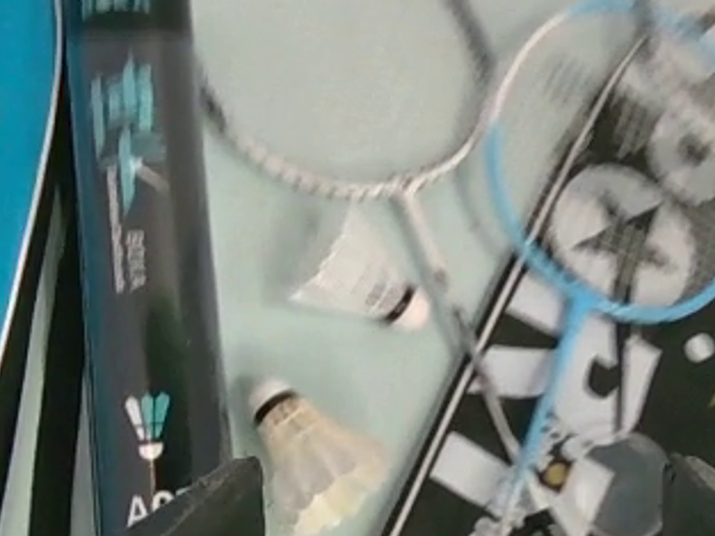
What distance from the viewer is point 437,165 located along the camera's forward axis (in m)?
0.560

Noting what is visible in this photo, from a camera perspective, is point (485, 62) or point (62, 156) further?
point (485, 62)

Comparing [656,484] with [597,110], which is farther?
[597,110]

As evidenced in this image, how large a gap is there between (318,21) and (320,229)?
0.470 feet

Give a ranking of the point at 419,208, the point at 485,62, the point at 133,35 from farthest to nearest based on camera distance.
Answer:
the point at 485,62 → the point at 419,208 → the point at 133,35

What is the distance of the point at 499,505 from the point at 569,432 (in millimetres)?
64

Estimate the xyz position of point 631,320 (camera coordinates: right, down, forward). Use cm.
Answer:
(17.0, 3.2, 53.9)

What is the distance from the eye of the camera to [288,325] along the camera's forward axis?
511 millimetres

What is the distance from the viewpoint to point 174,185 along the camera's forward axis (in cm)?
46.5

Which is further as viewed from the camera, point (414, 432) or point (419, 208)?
point (419, 208)

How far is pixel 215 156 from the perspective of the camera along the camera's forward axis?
54.1 centimetres

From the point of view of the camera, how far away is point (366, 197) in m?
0.543

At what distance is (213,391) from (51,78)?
7.99 inches

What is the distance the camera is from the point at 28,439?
45.7 cm

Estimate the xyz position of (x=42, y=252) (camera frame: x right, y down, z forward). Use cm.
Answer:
(-16.2, -0.7, 49.2)

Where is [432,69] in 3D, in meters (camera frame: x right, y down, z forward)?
(0.051, -0.128, 0.596)

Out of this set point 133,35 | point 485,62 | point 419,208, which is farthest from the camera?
point 485,62

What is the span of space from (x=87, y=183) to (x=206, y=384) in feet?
0.384

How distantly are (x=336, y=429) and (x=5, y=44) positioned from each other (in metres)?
0.276

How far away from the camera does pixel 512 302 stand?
53.4 cm

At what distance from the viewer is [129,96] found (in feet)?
1.558

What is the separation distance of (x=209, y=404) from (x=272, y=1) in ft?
0.921

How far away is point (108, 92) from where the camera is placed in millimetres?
477
